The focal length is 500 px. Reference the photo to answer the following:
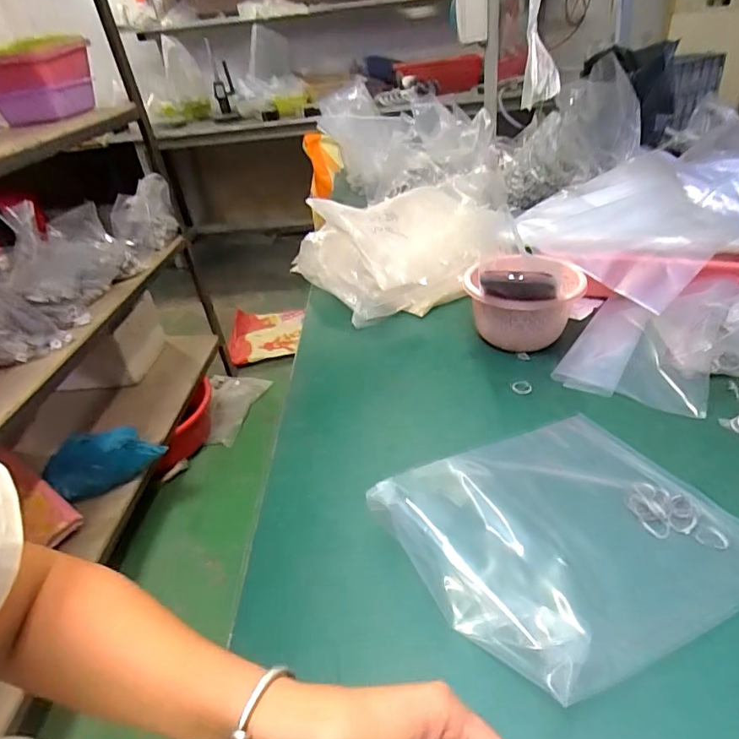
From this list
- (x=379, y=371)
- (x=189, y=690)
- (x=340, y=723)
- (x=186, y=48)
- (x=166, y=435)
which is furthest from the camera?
(x=186, y=48)

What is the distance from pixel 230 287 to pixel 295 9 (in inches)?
49.25

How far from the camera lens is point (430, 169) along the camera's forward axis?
108.7cm

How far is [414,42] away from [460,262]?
5.710 ft

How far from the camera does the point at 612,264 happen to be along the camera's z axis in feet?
2.14

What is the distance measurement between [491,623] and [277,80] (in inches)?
95.11

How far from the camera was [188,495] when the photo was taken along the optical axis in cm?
145.4

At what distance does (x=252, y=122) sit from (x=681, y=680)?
8.035ft

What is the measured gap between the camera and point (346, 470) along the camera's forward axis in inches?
19.61

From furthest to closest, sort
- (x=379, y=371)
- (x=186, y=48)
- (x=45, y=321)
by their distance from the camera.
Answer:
(x=186, y=48)
(x=45, y=321)
(x=379, y=371)

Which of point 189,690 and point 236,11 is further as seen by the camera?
point 236,11

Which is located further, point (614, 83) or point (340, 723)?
point (614, 83)

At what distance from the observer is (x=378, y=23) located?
200.1 cm

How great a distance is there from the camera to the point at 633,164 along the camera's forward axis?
0.80m

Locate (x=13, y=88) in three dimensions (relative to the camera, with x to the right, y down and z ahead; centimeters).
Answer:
(-83.7, -66.0, 119.9)

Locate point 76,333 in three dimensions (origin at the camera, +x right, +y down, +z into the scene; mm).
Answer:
(-626, -77, 1073)

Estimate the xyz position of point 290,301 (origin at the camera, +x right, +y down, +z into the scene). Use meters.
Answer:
(-0.403, -0.345, 2.569)

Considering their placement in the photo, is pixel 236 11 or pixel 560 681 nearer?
pixel 560 681

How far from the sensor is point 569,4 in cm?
96.4

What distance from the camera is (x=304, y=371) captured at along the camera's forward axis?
2.128 feet

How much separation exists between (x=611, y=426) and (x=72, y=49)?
152.4cm

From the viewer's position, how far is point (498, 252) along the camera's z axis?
2.247 ft

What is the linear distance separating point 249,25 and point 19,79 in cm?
122.6
